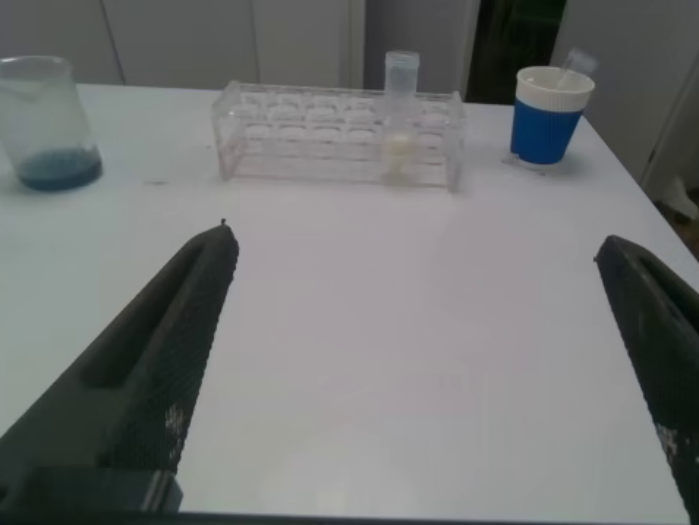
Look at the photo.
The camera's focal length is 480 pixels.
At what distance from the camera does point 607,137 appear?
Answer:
150.0 cm.
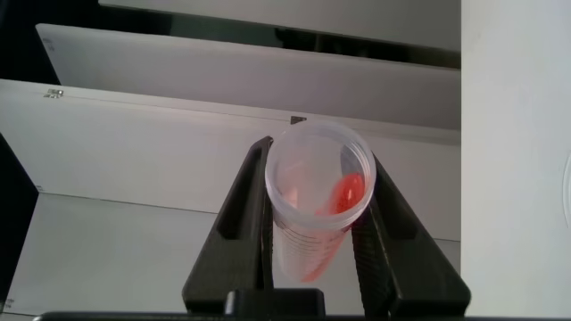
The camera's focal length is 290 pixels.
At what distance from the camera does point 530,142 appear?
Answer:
23.7 cm.
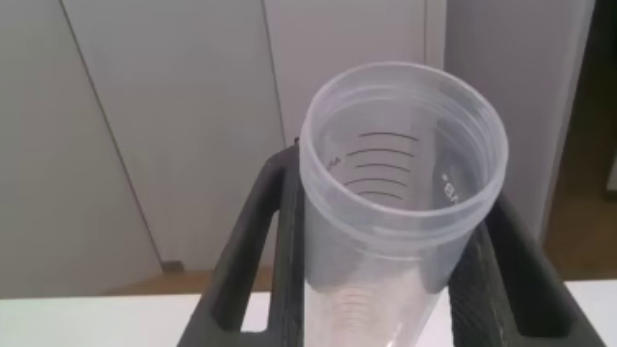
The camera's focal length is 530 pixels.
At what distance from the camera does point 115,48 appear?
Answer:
110.2 cm.
